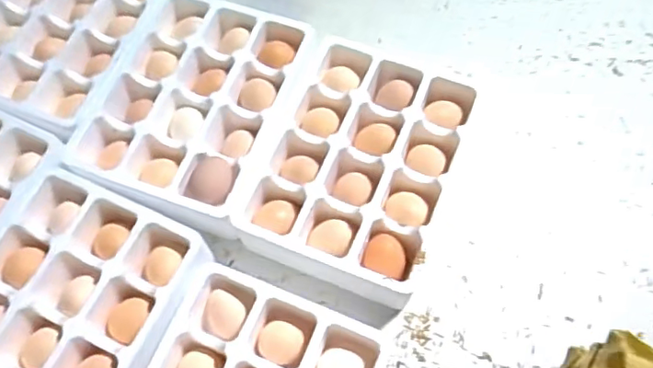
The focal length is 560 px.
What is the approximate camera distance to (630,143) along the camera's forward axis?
629 mm

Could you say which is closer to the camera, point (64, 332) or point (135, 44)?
point (64, 332)

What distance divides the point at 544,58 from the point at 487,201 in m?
0.21

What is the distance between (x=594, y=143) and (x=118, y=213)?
520mm

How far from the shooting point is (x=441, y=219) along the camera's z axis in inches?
23.61

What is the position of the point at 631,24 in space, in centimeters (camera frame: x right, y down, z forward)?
(38.4, -20.1, 70.5)

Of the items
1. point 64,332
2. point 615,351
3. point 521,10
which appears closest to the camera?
point 615,351

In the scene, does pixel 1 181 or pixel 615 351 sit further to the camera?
pixel 1 181

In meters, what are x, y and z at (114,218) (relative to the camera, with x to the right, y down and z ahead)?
(-0.211, 0.034, 0.558)

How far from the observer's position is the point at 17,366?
500 mm

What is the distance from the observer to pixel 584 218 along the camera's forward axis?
0.59 metres

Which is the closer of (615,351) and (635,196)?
(615,351)

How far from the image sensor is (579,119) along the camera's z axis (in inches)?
25.63

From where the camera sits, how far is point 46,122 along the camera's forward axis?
0.57 meters

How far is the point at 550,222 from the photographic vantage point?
0.59 m

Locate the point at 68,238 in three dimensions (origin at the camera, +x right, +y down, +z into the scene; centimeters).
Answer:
(-24.0, 5.1, 52.2)

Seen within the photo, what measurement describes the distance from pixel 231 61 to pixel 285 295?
0.26 meters

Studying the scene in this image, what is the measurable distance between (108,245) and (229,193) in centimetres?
13.4

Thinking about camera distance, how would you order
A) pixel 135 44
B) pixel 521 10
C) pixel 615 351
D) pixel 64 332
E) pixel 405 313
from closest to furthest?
pixel 615 351
pixel 64 332
pixel 405 313
pixel 135 44
pixel 521 10

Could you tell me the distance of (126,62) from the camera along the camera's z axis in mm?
602

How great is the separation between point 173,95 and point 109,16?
0.15 meters

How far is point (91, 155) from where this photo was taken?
1.923 ft

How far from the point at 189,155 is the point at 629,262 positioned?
460 millimetres
